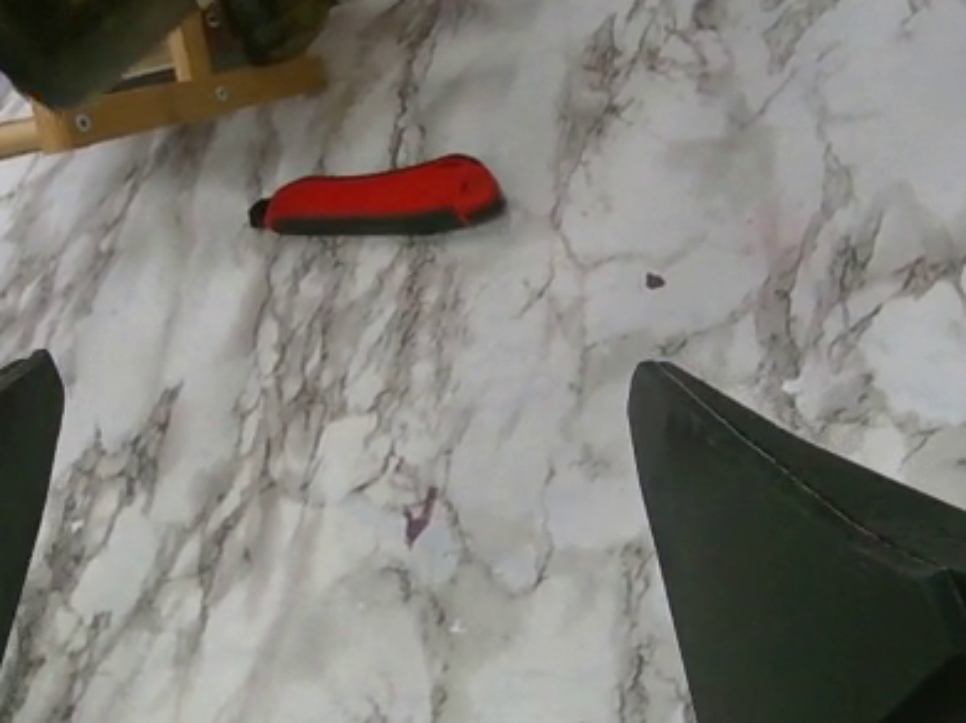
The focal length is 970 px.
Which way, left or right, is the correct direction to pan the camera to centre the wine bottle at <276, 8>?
left
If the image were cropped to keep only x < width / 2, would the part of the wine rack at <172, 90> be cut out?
no
